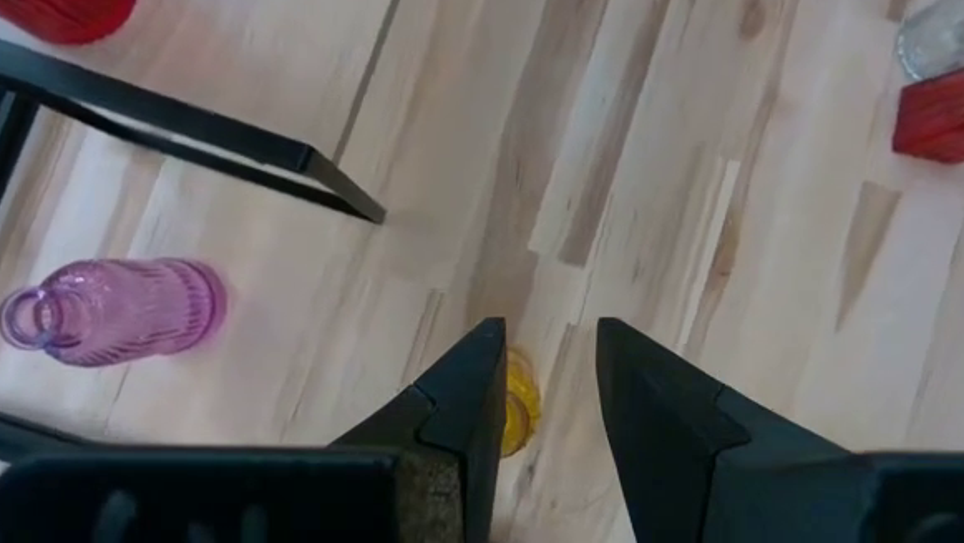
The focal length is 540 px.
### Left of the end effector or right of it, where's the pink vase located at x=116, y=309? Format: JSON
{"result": "left"}

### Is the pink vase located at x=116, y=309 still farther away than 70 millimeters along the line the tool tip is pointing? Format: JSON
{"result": true}

